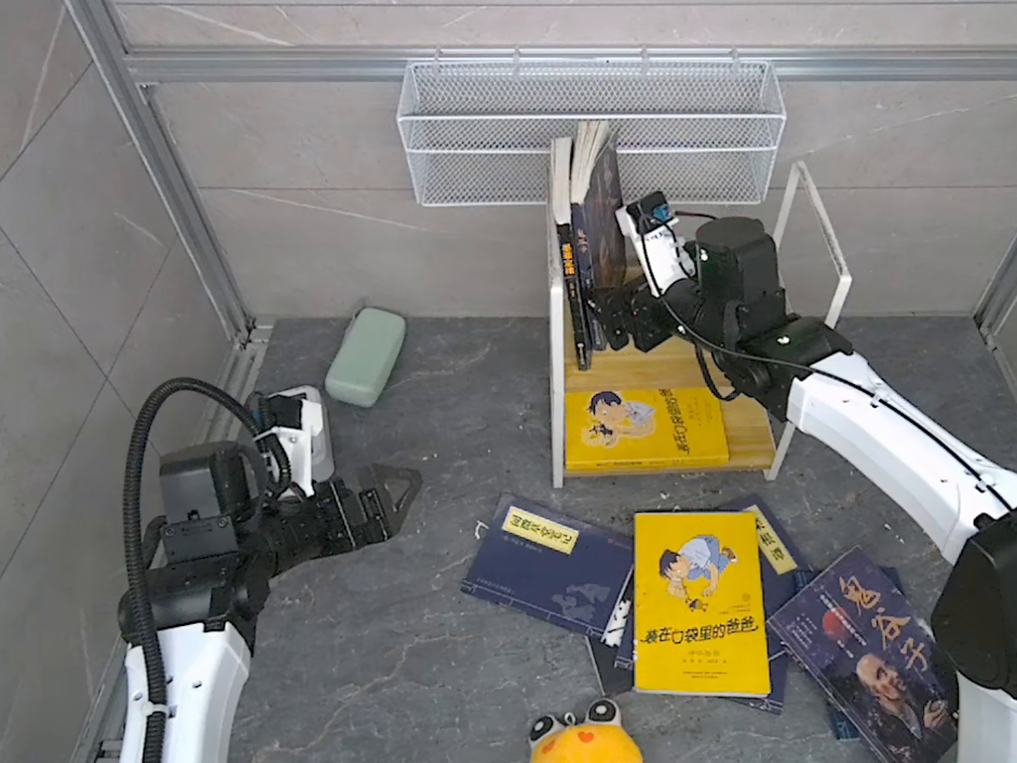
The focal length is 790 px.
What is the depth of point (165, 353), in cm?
109.9
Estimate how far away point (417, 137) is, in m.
0.91
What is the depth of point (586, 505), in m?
1.02
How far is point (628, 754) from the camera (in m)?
0.77
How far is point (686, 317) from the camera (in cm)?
73.8
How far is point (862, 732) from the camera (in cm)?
81.4
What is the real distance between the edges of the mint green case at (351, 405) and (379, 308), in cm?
17.8
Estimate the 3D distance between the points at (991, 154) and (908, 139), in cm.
12.2
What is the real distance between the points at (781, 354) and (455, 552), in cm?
52.1
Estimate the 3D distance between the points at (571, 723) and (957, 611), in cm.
43.9
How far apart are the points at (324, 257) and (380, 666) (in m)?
0.61
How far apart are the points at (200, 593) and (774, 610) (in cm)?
59.8
